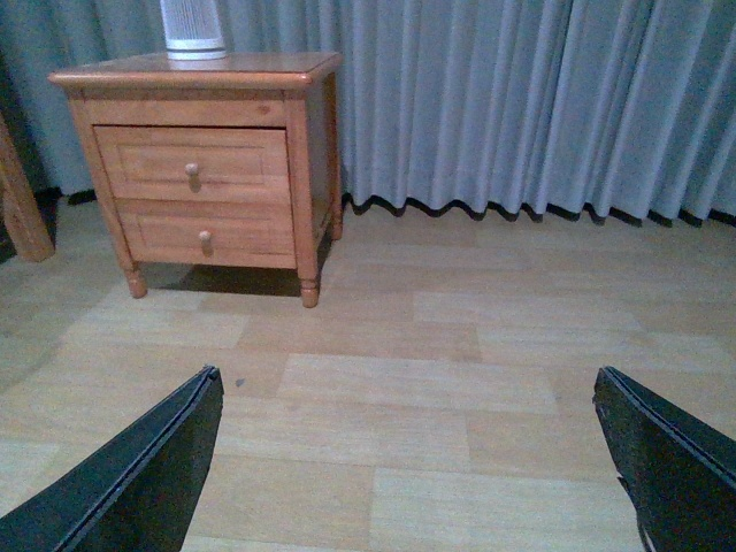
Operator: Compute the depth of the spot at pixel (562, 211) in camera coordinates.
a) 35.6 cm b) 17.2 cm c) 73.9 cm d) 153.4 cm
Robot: d
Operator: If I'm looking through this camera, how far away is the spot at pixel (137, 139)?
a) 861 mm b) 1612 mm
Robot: a
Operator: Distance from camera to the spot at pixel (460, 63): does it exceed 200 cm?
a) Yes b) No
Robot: b
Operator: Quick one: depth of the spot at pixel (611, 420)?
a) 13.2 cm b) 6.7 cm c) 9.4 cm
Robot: c
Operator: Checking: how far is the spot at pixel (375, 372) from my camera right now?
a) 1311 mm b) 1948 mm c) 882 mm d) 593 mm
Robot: c
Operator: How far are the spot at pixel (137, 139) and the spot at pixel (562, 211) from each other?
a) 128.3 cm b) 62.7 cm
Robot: a
